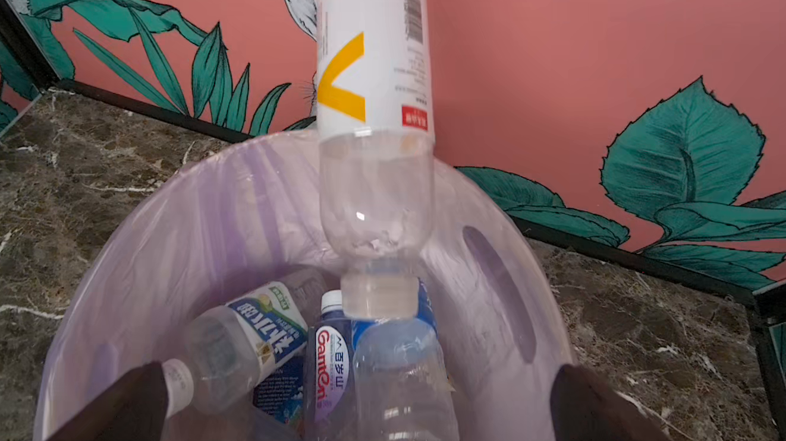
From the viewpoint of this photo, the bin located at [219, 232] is 29.7 centimetres away.
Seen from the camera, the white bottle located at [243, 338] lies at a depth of 30.2 centimetres.
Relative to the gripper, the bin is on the left.
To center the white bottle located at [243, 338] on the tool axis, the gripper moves 8.2 centimetres to the left and 16.0 centimetres down.
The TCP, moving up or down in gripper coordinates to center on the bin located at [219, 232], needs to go 9.0 centimetres down.
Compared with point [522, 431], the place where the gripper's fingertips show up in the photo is higher.
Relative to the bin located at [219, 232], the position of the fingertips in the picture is lower.
